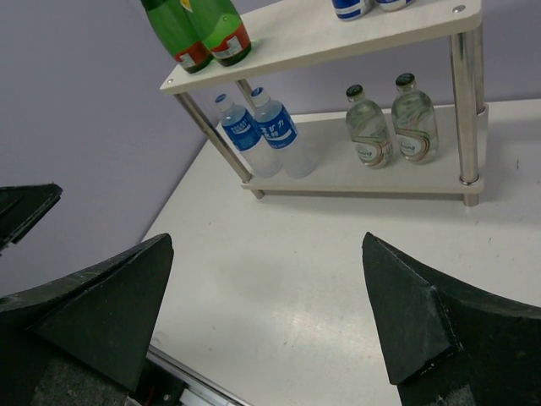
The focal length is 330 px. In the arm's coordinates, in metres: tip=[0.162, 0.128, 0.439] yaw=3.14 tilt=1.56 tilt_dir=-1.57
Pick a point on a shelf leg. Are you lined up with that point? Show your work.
Shelf leg: pixel (462, 57)
Where the gripper would land, going straight down: (417, 395)
Gap right in the picture ~ 0.164 m
Gap up in the picture ~ 0.278 m
Picture right, in the arm's axes = (cos(yaw), sin(yaw)) = (cos(3.14), sin(3.14)) = (-1.000, 0.002)
Picture up, in the arm's axes = (-sin(yaw), cos(yaw)) = (-0.002, -1.000)
Move = gap right * picture right + gap up * picture up = 0.164 * (-1.000, 0.002) + 0.278 * (-0.002, -1.000) = (-0.165, -0.278) m
Target = tip + move = (0.162, 0.128) + (-0.165, -0.278) = (-0.003, -0.150) m
Length of the move = sqrt((-0.165)**2 + (-0.278)**2) = 0.323 m
Lined up (within 0.02 m)? 0.323 >= 0.02, so no
